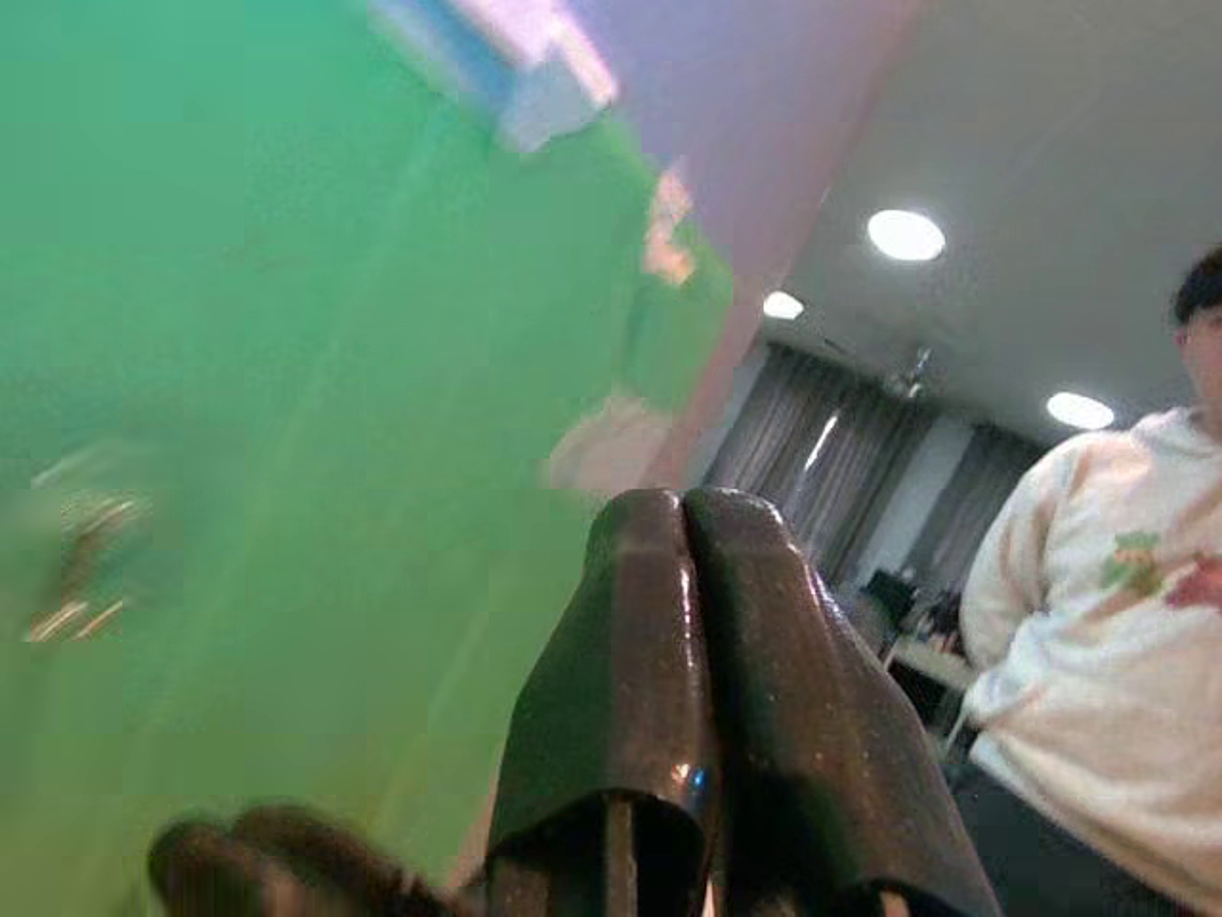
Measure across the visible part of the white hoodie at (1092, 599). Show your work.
True span ≈ 46.9 cm
Edge pixels: (1092, 434), (1092, 845)
Apparent span = 845 - 434 = 411 px
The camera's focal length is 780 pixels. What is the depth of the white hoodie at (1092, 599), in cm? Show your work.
Distance = focal length * true span / apparent span = 780 * 46.9 / 411 = 89.0 cm
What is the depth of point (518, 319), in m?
0.28
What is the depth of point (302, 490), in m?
0.23
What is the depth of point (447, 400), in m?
0.27
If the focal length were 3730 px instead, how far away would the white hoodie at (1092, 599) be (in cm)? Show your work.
Distance = focal length * true span / apparent span = 3730 * 46.9 / 411 = 425.6 cm
